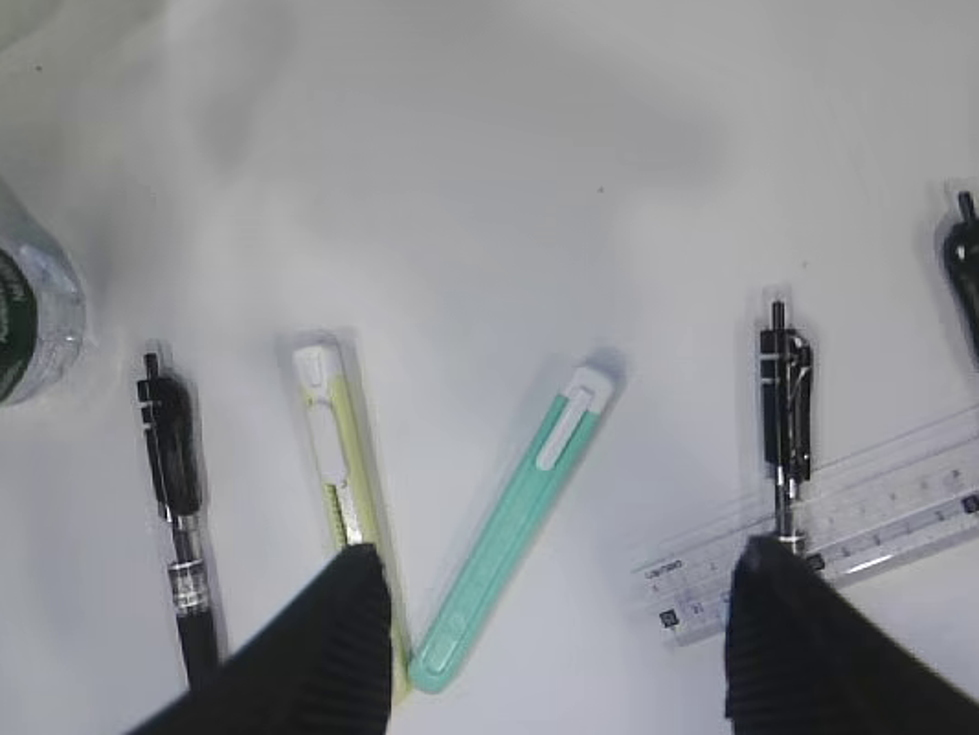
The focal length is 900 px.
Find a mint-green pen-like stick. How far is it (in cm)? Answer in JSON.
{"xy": [562, 438], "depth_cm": 29.3}
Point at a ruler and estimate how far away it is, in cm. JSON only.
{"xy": [937, 486], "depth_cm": 27.8}
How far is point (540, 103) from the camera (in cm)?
30.3
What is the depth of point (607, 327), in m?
0.302
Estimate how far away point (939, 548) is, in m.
0.288
